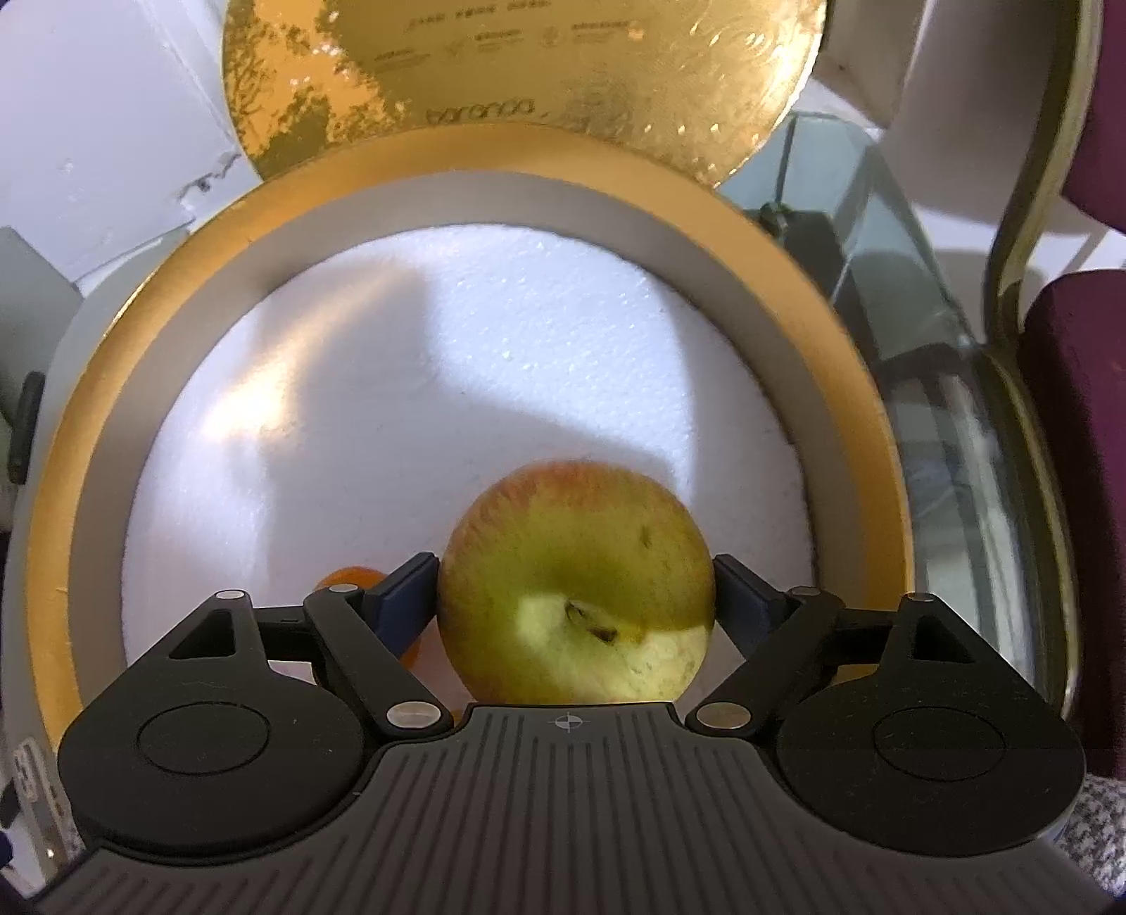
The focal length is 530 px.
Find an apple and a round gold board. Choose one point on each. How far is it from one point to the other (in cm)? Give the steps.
Apple: at (576, 585), depth ≈ 11.0 cm
Round gold board: at (690, 84), depth ≈ 21.9 cm
Offset in the image plane ≈ 22.8 cm
Depth offset = 21.9 - 11.0 = 10.9 cm
Total distance = √(offset in the image plane² + depth offset²) = √(22.8² + 10.9²) = 25.3 cm
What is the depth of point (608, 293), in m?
0.227
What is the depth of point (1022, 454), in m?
0.241
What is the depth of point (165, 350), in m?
0.223
